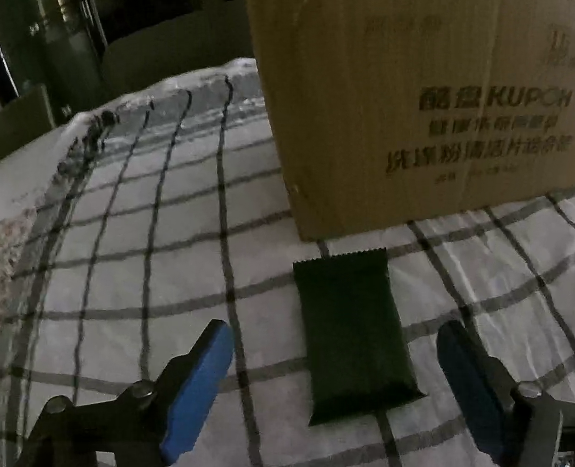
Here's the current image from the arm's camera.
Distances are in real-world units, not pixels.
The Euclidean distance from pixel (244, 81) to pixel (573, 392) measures 48.2 cm.
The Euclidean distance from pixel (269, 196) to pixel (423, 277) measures 12.4 cm.
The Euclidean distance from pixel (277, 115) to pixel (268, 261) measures 9.3 cm.
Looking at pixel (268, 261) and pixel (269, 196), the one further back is pixel (269, 196).
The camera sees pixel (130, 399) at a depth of 7.1 cm.
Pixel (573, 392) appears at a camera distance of 10.1 cm.
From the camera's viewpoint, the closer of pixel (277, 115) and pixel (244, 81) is pixel (277, 115).
